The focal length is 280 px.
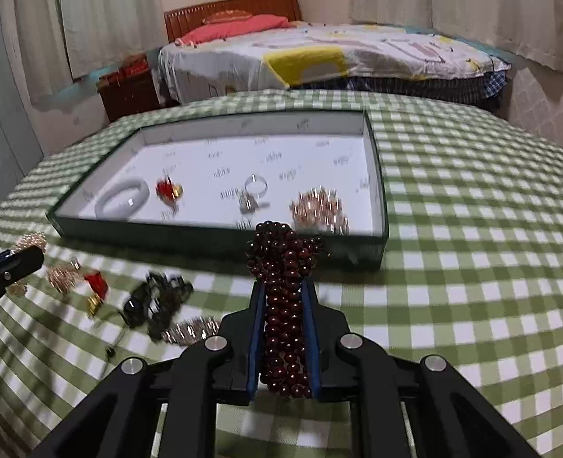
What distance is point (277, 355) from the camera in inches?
3.92

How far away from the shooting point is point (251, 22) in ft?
5.650

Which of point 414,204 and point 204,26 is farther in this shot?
point 204,26

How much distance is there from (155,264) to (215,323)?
8.0 centimetres

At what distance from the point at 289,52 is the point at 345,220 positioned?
20.44 inches

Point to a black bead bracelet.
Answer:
[160, 301]

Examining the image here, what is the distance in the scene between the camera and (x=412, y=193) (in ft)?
0.744

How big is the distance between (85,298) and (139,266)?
0.057m

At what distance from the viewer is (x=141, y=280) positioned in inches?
7.38

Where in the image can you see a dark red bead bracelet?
(283, 269)

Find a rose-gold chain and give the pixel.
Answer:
(61,276)

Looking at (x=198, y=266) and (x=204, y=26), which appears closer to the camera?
(x=198, y=266)

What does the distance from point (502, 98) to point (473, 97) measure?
43.0 centimetres

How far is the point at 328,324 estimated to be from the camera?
3.40 inches

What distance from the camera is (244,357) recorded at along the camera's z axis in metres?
0.073

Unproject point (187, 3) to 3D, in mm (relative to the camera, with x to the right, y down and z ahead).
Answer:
(-848, -2014, 1744)

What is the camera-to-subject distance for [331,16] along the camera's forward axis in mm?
1910

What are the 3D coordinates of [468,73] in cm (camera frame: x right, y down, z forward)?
(77.8, -63.8, 80.6)

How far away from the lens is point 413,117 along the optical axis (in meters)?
0.341
